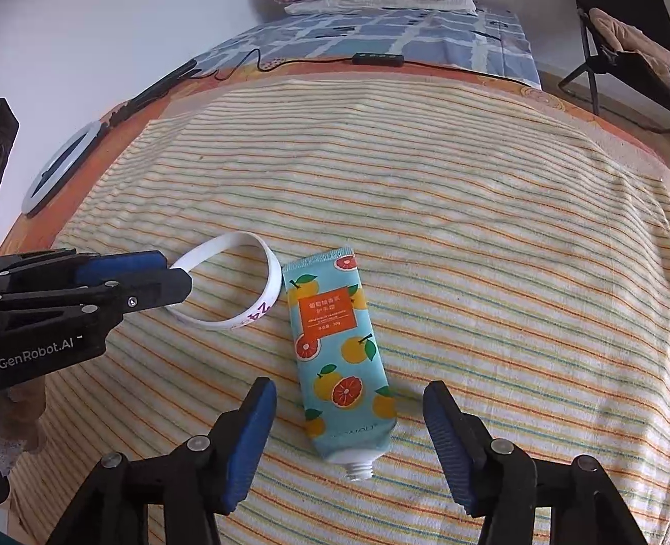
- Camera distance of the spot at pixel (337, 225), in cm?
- 17.3 cm
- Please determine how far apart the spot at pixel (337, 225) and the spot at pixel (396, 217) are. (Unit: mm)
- 33 mm
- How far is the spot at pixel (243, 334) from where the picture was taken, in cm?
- 14.8 cm
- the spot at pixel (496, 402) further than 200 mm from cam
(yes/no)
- no
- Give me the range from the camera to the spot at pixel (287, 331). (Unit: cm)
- 14.5 cm
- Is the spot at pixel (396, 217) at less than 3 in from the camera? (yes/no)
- no
